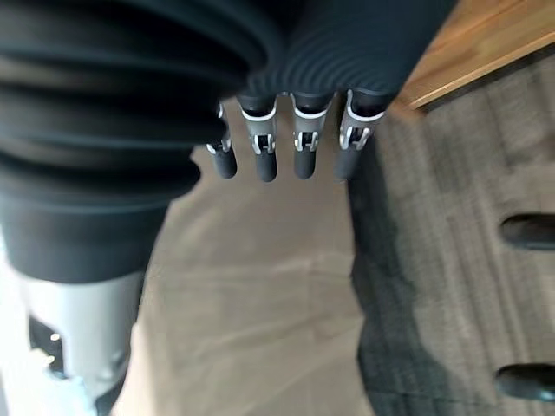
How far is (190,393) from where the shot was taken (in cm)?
31.6

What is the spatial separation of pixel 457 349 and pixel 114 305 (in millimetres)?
856

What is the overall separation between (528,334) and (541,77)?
0.536 metres

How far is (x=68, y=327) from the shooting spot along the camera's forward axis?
0.079 meters

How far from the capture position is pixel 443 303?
695 mm

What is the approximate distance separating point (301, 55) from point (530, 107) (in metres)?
0.742

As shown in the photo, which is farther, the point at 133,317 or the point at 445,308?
the point at 445,308

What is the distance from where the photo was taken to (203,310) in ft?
1.096

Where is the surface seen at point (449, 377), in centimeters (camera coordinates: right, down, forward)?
(47.8, 40.4, 70.7)

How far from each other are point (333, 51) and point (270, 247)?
13.80 inches

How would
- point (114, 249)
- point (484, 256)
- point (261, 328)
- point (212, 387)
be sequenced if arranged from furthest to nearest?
point (484, 256) → point (261, 328) → point (212, 387) → point (114, 249)

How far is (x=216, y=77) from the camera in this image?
0.057 metres

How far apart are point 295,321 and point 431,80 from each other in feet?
1.865

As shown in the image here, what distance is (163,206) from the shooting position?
75 mm

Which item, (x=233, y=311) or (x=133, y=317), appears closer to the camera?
(x=133, y=317)

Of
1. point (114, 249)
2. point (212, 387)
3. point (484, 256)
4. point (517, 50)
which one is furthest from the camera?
point (484, 256)

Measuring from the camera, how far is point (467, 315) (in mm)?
664

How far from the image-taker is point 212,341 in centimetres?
33.7

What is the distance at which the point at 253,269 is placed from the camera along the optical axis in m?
0.383

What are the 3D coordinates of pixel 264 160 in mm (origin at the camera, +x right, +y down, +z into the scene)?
(0, -37, 166)

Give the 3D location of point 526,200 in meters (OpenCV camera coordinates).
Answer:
(0.550, -0.043, 0.571)

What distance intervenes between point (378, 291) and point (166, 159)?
33.76 inches

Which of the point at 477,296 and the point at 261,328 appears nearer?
the point at 261,328
